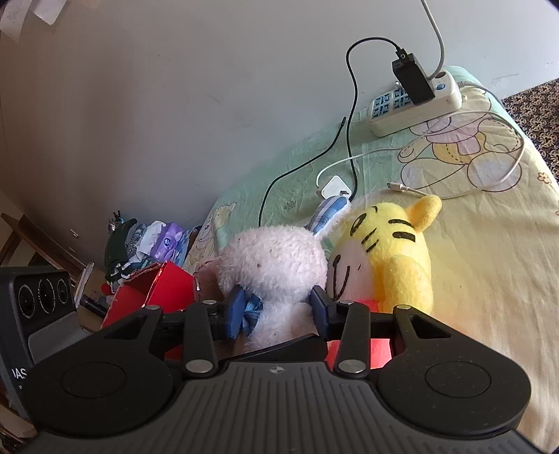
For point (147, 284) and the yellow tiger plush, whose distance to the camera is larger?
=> point (147, 284)
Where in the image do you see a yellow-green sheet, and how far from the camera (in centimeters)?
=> (472, 251), 18.1 centimetres
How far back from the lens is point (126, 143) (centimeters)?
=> 73.5
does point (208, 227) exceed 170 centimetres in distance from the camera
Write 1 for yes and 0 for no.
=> 0
